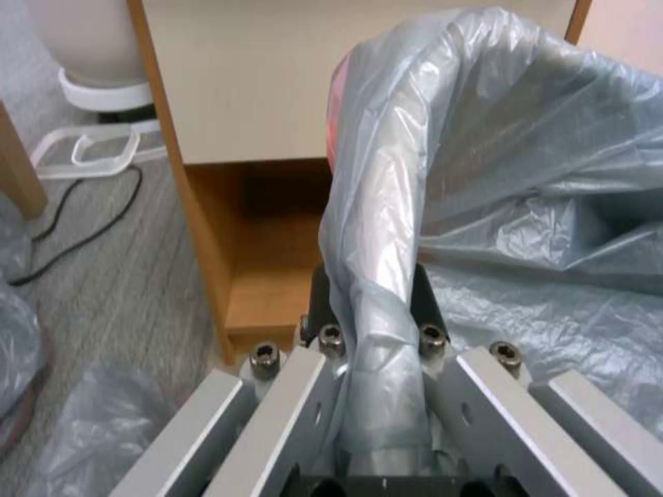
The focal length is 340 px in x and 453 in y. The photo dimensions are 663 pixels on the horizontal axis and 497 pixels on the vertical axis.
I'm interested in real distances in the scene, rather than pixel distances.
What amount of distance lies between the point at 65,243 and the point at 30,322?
10.74 inches

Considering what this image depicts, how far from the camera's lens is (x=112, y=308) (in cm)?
59.4

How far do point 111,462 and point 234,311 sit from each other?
8.43 inches

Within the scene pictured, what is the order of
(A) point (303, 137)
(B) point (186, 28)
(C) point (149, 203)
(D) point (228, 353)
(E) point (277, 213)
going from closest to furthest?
(B) point (186, 28), (A) point (303, 137), (D) point (228, 353), (E) point (277, 213), (C) point (149, 203)

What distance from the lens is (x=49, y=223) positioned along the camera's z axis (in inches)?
28.36

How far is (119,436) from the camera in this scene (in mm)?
334

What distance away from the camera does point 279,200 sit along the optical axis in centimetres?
66.0

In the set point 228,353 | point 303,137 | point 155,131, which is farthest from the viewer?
point 155,131

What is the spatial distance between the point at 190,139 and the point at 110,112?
812 mm

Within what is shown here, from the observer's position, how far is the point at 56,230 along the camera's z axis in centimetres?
71.2

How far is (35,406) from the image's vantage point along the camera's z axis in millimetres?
488

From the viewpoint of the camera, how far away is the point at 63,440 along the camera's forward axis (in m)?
0.312

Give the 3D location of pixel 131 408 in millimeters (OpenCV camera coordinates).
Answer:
(-221, 131, 368)

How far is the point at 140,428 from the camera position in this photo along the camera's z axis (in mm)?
355

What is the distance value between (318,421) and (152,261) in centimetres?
67.6

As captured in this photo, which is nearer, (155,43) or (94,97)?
(155,43)

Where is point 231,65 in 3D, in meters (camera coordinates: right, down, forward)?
(-0.089, -0.121, 0.294)

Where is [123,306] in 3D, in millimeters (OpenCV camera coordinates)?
(-373, 77, 597)

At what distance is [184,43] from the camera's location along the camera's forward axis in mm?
282

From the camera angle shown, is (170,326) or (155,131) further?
(155,131)

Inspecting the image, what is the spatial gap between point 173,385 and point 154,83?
1.149ft

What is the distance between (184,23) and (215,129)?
0.073 metres
